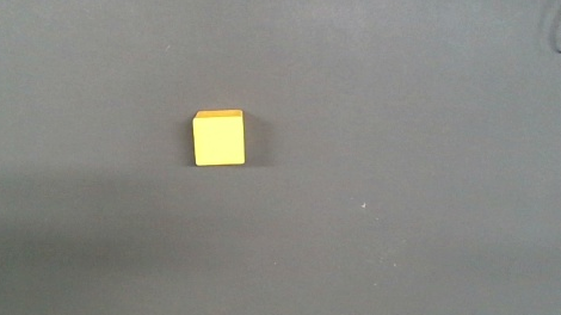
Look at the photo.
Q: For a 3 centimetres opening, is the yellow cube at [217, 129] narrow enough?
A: No.
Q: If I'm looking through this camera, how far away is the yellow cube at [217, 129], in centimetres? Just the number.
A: 47.0
